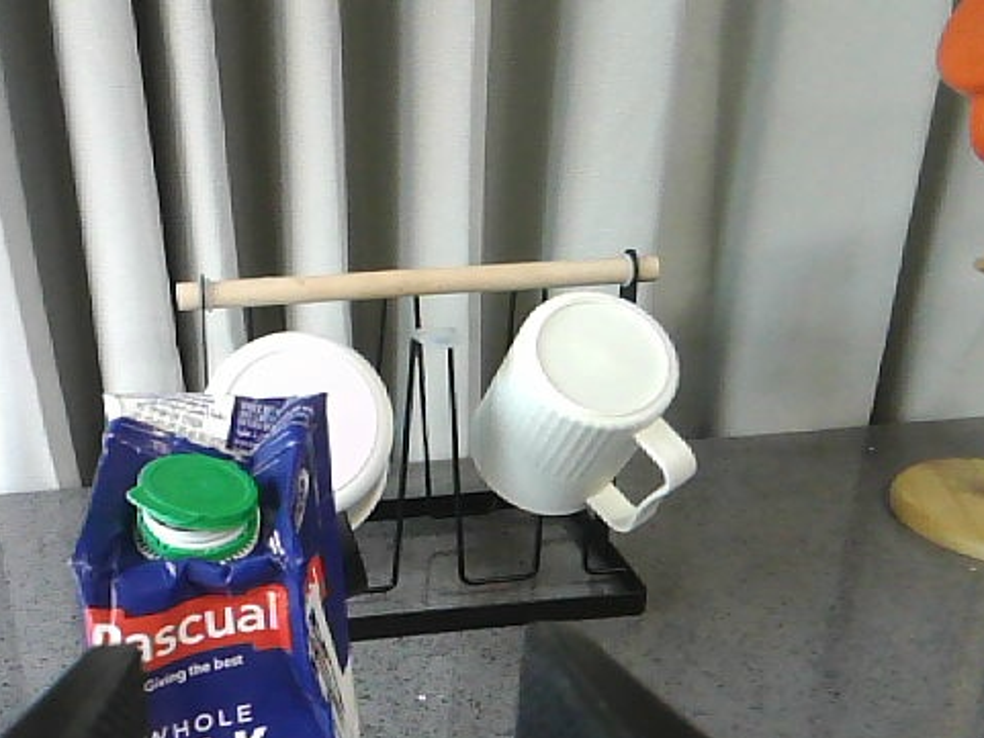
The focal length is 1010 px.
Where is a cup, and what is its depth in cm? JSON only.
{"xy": [584, 387], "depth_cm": 44.9}
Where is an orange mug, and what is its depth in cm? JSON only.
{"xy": [974, 45], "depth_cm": 48.4}
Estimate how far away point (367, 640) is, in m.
0.51
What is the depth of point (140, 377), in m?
0.65
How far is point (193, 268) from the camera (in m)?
0.62
